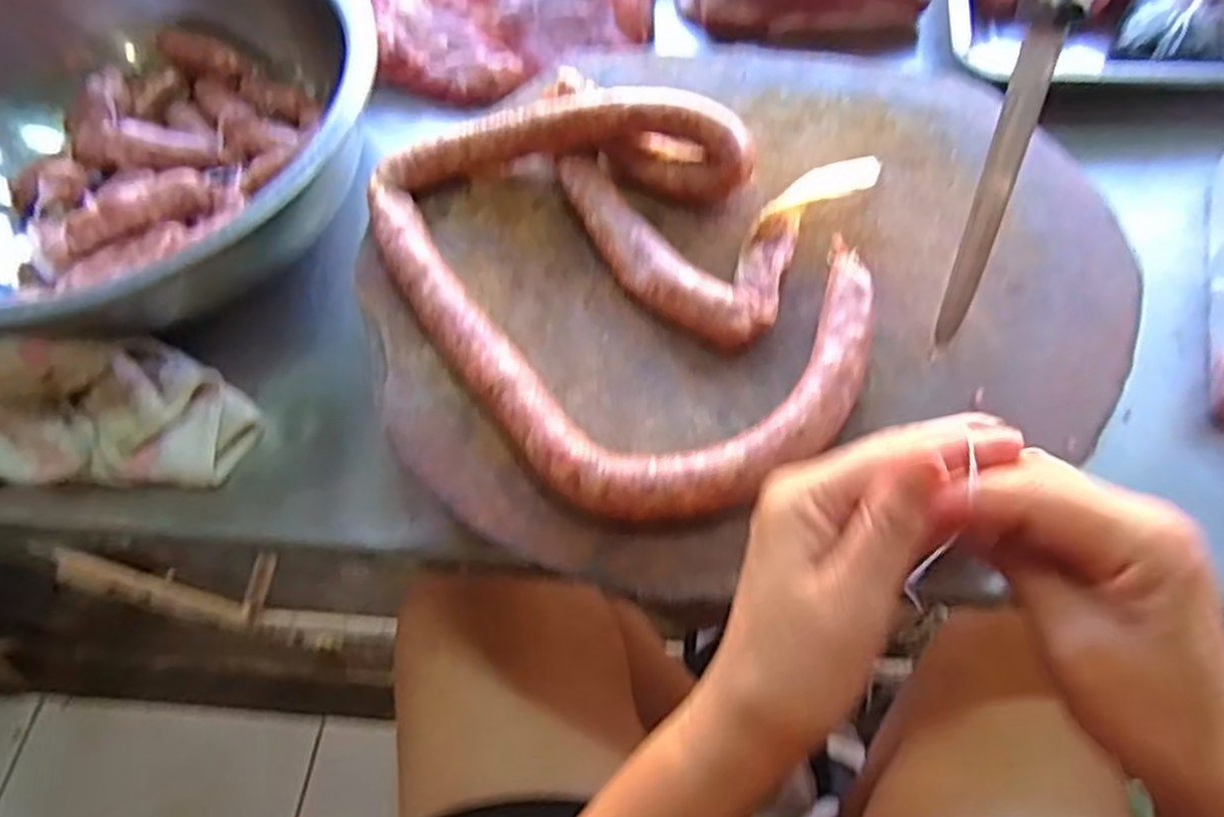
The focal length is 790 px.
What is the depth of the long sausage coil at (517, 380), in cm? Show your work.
Edges: (456, 130), (751, 503)
Physical span ≈ 28.1 cm
Apparent span = √((751 − 456)² + (503 − 130)²) = 476 px
Depth = focal length × physical span / apparent span = 790 × 28.1 / 476 = 46.6 cm
